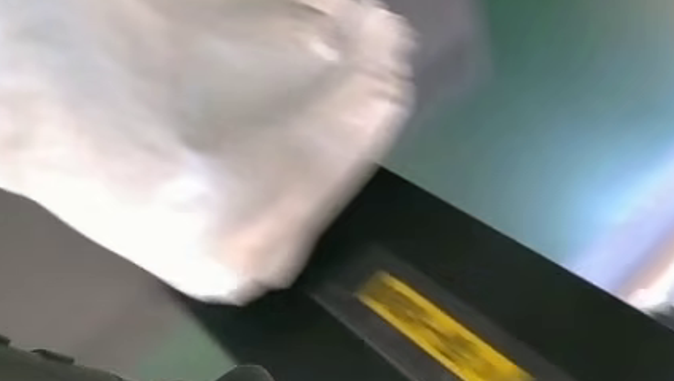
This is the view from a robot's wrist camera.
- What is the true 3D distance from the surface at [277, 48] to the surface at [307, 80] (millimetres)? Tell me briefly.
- About 21mm.
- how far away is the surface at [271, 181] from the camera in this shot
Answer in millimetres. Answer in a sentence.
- It's about 310mm away.
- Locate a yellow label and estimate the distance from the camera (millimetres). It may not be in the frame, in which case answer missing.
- [442, 335], 319mm
